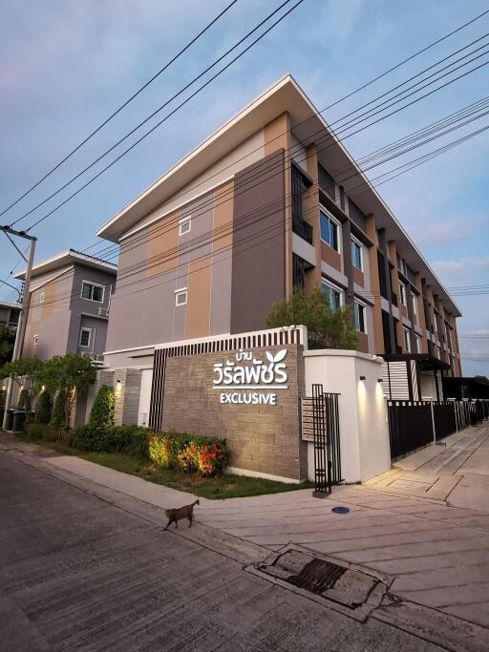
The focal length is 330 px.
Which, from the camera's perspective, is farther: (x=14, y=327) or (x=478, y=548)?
(x=14, y=327)

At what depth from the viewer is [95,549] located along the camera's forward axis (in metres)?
4.89

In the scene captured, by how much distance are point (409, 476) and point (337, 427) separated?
2.85 m

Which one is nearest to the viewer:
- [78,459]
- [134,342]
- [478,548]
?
[478,548]

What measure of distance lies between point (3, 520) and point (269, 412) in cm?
584

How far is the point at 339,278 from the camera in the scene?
57.2 feet

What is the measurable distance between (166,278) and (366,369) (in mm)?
13265

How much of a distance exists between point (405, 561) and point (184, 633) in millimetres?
2988

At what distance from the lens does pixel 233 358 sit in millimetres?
9930

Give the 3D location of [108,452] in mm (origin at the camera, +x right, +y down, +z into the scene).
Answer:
(-5158, 4778, 12656)

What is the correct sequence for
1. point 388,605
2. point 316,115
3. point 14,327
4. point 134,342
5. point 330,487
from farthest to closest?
point 14,327, point 134,342, point 316,115, point 330,487, point 388,605

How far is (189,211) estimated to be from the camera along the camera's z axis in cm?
1877

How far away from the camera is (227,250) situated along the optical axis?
1599cm

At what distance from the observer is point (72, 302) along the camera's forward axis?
2794 centimetres

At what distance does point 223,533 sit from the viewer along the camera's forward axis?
17.7ft

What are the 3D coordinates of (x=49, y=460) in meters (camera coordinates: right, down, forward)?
(-6.70, 4.62, 11.46)

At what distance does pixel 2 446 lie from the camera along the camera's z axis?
1440cm

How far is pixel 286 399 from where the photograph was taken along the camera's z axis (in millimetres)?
8523

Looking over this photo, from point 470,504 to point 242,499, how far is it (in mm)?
4592

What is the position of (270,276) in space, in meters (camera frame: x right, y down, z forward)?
(1.09, -2.06, 13.87)

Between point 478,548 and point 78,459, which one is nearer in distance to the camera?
point 478,548

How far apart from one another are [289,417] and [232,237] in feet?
33.2

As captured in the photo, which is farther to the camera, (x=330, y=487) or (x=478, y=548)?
(x=330, y=487)
